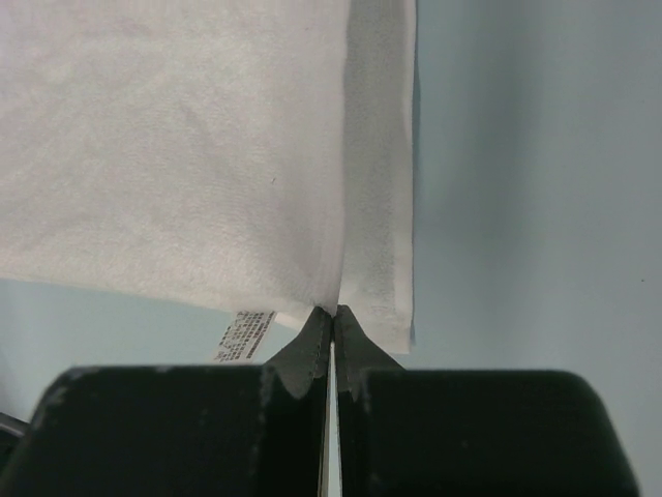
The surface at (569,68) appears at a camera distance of 0.150 m.
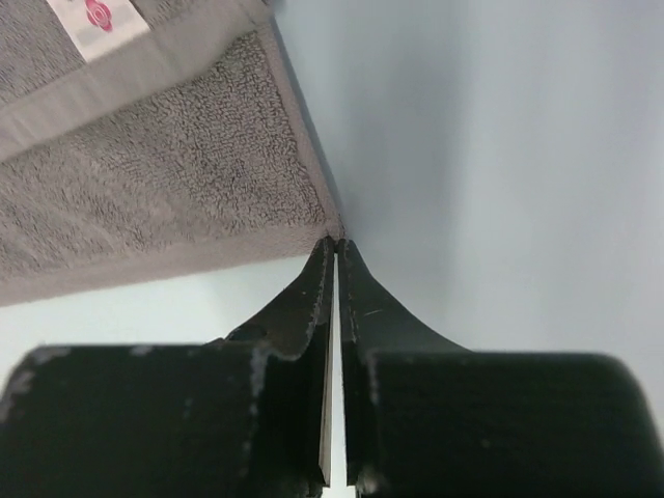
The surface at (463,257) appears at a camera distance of 0.140 m.
